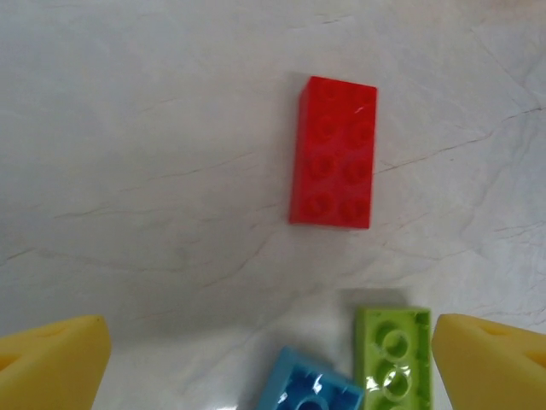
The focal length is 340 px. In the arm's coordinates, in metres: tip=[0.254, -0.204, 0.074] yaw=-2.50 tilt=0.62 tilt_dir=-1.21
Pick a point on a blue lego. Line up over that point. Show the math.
Blue lego: pixel (307, 395)
Going straight down, the gripper lands at: (245, 304)
Gap right in the image ≈ 0.020 m
Gap up in the image ≈ -0.031 m
Image right, in the arm's axes = (cos(yaw), sin(yaw)) = (cos(-2.50), sin(-2.50)) = (-0.801, -0.598)
Image up, in the arm's axes = (-sin(yaw), cos(yaw)) = (0.598, -0.801)
Move = gap right * image right + gap up * image up = 0.020 * (-0.801, -0.598) + (-0.031) * (0.598, -0.801) = (-0.035, 0.013) m
Target = tip + move = (0.254, -0.204) + (-0.035, 0.013) = (0.219, -0.191) m
Distance to move = sqrt((-0.035)^2 + 0.013^2) = 0.037 m
Already lined up (within 0.02 m)? 0.037 >= 0.02, so no
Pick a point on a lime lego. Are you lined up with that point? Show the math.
Lime lego: pixel (392, 362)
Going straight down, the gripper lands at: (245, 304)
Gap right in the image ≈ 0.063 m
Gap up in the image ≈ -0.026 m
Image right, in the arm's axes = (cos(yaw), sin(yaw)) = (cos(-2.50), sin(-2.50)) = (-0.801, -0.598)
Image up, in the arm's axes = (-sin(yaw), cos(yaw)) = (0.598, -0.801)
Move = gap right * image right + gap up * image up = 0.063 * (-0.801, -0.598) + (-0.026) * (0.598, -0.801) = (-0.066, -0.017) m
Target = tip + move = (0.254, -0.204) + (-0.066, -0.017) = (0.188, -0.221) m
Distance to move = sqrt((-0.066)^2 + (-0.017)^2) = 0.068 m
Lined up (within 0.02 m)? 0.068 >= 0.02, so no
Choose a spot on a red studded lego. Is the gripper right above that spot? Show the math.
Red studded lego: pixel (333, 164)
Going straight down, the gripper lands at: (245, 304)
Gap right in the image ≈ 0.034 m
Gap up in the image ≈ 0.058 m
Image right, in the arm's axes = (cos(yaw), sin(yaw)) = (cos(-2.50), sin(-2.50)) = (-0.801, -0.598)
Image up, in the arm's axes = (-sin(yaw), cos(yaw)) = (0.598, -0.801)
Move = gap right * image right + gap up * image up = 0.034 * (-0.801, -0.598) + 0.058 * (0.598, -0.801) = (0.007, -0.067) m
Target = tip + move = (0.254, -0.204) + (0.007, -0.067) = (0.261, -0.271) m
Distance to move = sqrt(0.007^2 + (-0.067)^2) = 0.067 m
Lined up (within 0.02 m)? 0.067 >= 0.02, so no
